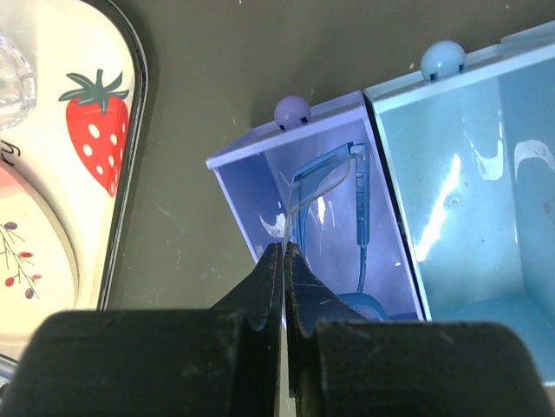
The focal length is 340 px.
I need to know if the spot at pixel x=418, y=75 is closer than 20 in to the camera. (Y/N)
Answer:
Y
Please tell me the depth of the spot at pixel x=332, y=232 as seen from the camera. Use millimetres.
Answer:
~236 mm
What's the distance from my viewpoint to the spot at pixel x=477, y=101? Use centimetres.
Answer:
~19 cm
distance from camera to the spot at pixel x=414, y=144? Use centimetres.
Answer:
~21 cm
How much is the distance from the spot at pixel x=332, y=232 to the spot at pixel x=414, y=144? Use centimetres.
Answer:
~8 cm
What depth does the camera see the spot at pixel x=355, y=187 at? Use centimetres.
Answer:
~22 cm
